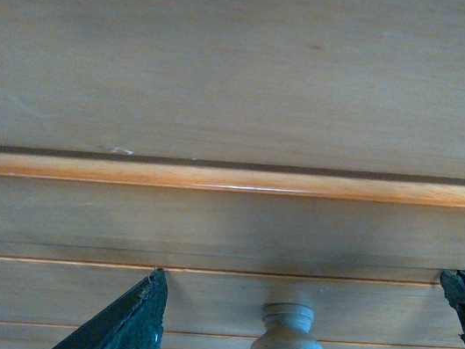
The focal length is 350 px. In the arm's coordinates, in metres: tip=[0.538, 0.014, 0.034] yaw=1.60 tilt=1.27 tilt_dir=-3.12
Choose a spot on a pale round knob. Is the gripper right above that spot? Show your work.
Pale round knob: pixel (288, 347)
Where the gripper would land: (302, 276)
Error right in the image ~ -0.002 m
Error up in the image ~ -0.011 m
Image right, in the arm's axes = (cos(yaw), sin(yaw)) = (cos(1.60), sin(1.60)) = (-0.029, 1.000)
Image up, in the arm's axes = (-sin(yaw), cos(yaw)) = (-1.000, -0.029)
Move = error right * image right + error up * image up = -0.002 * (-0.029, 1.000) + (-0.011) * (-1.000, -0.029) = (0.011, -0.002) m
Target = tip + move = (0.538, 0.014) + (0.011, -0.002) = (0.549, 0.012) m
Length of the move = sqrt(0.011**2 + (-0.002)**2) = 0.011 m
Lined up (within 0.02 m)? 0.011 < 0.02, so yes
